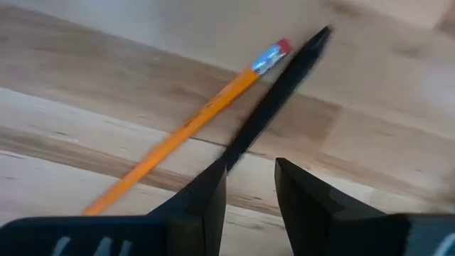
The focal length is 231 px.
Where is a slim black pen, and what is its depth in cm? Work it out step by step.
Pixel: (273, 96)
Endpoints: (268, 90), (284, 103)
Size in pixels = sqrt((284 - 268)^2 + (103 - 90)^2) = 21 px
Physical size ≈ 1.0 cm
Distance = focal length * physical size / size in pixels = 231 * 1.0 / 21 = 11.0 cm
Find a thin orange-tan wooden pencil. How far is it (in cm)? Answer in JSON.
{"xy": [186, 126], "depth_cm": 12.7}
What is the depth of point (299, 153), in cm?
13.2
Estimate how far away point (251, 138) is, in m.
0.128
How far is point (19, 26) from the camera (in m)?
0.105
